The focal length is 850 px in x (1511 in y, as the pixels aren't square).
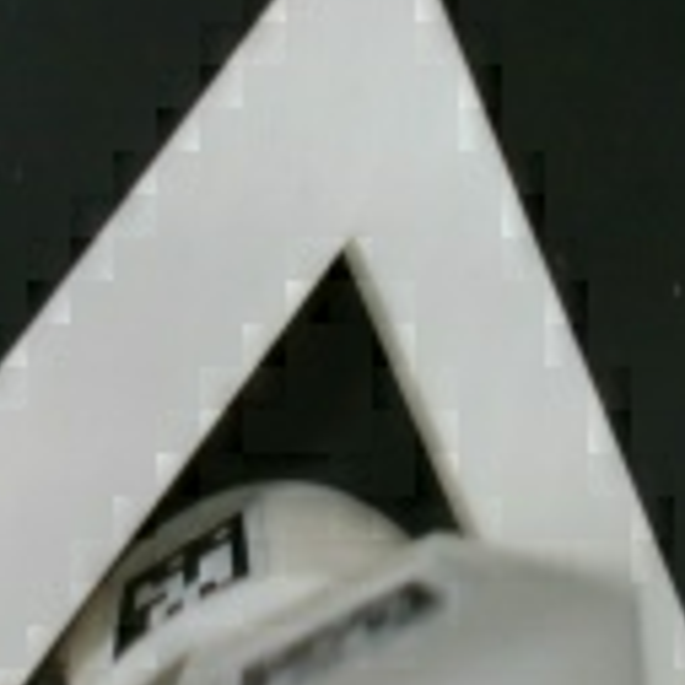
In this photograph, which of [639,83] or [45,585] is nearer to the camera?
[45,585]

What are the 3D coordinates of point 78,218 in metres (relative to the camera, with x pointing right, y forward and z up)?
(-0.044, 0.140, 0.012)

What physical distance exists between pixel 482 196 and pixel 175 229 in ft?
0.14

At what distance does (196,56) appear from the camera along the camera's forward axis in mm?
141

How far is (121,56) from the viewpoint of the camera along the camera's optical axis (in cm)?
13.9

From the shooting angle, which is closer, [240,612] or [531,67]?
[240,612]

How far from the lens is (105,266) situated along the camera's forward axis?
0.11 m

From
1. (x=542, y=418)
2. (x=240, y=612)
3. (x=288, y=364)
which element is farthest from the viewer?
(x=288, y=364)

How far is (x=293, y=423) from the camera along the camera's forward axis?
14.8 centimetres

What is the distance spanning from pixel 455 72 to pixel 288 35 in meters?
0.02

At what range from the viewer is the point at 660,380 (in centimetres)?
15.8

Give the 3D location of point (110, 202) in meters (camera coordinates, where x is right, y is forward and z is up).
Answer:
(-0.038, 0.141, 0.013)

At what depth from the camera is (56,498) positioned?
11.4cm

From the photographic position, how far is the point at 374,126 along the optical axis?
11.8 centimetres

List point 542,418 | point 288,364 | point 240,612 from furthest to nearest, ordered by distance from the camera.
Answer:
point 288,364 → point 542,418 → point 240,612

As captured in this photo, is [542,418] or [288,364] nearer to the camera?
[542,418]

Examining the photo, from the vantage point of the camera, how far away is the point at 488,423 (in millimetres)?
123

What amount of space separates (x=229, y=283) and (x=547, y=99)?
0.07 m

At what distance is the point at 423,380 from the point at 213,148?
35mm

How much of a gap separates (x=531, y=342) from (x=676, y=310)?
48 mm

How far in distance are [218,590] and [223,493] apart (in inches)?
1.42

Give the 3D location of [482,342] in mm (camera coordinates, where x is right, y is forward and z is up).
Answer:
(20, 122, 0)

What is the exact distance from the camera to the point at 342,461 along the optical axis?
15.0 centimetres
